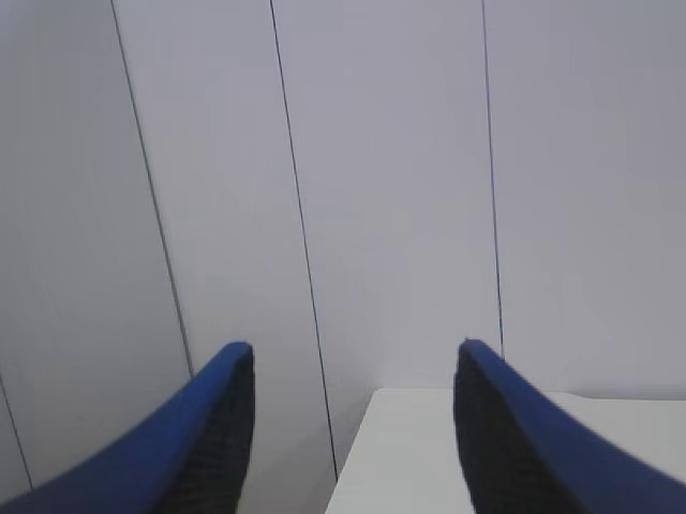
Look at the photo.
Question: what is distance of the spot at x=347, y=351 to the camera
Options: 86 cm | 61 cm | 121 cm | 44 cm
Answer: 121 cm

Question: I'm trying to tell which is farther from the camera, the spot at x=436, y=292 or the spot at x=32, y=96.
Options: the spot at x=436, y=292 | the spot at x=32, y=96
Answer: the spot at x=436, y=292

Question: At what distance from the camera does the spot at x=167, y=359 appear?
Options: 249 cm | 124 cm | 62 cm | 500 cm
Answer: 124 cm

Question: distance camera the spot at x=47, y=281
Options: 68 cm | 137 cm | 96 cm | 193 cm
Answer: 96 cm

